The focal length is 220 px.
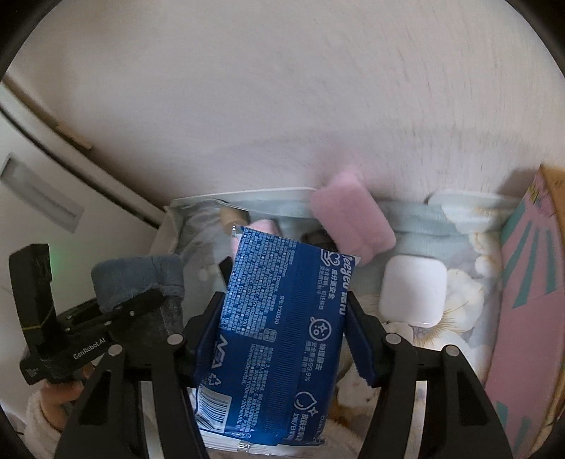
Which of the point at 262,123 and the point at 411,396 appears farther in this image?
the point at 262,123

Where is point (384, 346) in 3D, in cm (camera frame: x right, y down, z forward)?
(3.9, 4.2, 7.0)

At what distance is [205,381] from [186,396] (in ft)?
0.097

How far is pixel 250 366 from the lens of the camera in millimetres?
83

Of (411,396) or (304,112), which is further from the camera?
(304,112)

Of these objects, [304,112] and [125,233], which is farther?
[125,233]

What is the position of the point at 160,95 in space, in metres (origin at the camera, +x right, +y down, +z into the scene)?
(-0.098, -0.112, 0.124)

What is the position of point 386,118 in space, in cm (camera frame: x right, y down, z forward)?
(5.5, -6.4, 9.5)

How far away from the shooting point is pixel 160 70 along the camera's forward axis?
0.100m

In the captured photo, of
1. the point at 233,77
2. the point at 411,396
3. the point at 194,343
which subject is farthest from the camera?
the point at 233,77

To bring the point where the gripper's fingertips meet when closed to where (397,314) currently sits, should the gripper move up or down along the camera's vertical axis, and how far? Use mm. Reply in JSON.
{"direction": "down", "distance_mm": 30}

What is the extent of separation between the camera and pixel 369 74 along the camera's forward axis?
0.249 feet

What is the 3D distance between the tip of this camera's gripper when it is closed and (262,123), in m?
0.114

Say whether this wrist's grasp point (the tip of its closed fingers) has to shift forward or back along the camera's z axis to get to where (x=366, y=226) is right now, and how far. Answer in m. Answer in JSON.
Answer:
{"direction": "forward", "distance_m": 0.037}

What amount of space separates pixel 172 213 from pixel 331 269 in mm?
304

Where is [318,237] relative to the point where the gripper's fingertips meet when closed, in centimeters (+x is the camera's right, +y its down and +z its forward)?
(3.1, -3.6, 7.2)

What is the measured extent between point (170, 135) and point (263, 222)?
0.136 meters

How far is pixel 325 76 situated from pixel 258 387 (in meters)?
0.151

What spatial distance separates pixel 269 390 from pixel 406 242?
0.158 metres

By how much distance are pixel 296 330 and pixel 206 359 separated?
0.042 meters

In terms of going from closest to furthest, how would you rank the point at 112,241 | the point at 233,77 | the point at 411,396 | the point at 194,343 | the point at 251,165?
the point at 411,396 → the point at 194,343 → the point at 233,77 → the point at 251,165 → the point at 112,241

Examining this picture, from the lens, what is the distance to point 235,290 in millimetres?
99

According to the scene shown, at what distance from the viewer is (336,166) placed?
148mm

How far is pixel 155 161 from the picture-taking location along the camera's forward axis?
0.735 feet

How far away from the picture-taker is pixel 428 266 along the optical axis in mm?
155

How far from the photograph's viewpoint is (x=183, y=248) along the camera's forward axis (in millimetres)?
323

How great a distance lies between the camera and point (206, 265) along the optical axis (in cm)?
29.0
